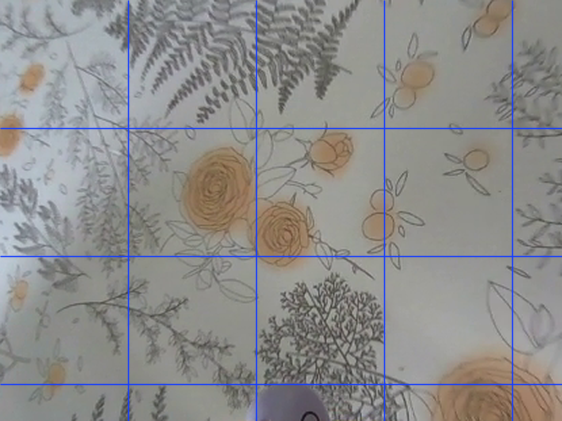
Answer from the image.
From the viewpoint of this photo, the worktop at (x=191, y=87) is 269 mm away.
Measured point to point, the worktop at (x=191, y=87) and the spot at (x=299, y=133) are 71 mm apart.
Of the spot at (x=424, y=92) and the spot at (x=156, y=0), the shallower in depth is the spot at (x=424, y=92).
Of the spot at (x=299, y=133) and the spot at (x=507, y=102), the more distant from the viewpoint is the spot at (x=299, y=133).
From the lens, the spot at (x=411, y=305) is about 188 mm away.
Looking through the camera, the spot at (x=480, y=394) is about 170 mm away.
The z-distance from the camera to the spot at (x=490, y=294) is 176 mm.
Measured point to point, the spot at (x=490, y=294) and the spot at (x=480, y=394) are 33 mm apart.
